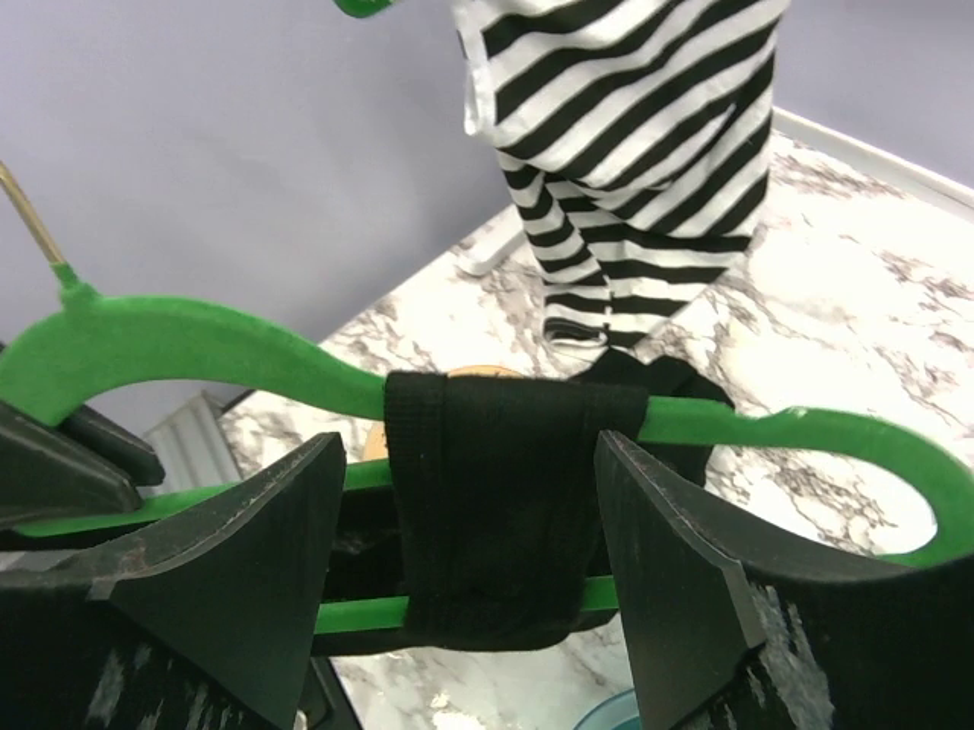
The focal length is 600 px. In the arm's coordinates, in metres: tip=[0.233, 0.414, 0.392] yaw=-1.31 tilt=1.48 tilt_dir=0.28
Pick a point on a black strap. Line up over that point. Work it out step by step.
Black strap: at (487, 519)
Going straight down, the gripper lands at: (466, 447)
Offset right in the image ≈ -0.001 m
Offset up in the image ≈ -0.009 m
Image right, in the arm's axes = (cos(yaw), sin(yaw)) = (cos(-1.31), sin(-1.31)) = (0.258, -0.966)
Image up, in the arm's axes = (-sin(yaw), cos(yaw)) = (0.966, 0.258)
Move = offset right * image right + offset up * image up = -0.001 * (0.258, -0.966) + (-0.009) * (0.966, 0.258) = (-0.009, -0.001) m
Goal = tip + move = (0.233, 0.414) + (-0.009, -0.001) = (0.224, 0.413) m
Length of the move = sqrt((-0.009)^2 + (-0.001)^2) = 0.009 m
Lined up before moving (within 0.02 m)? 0.009 < 0.02, so yes
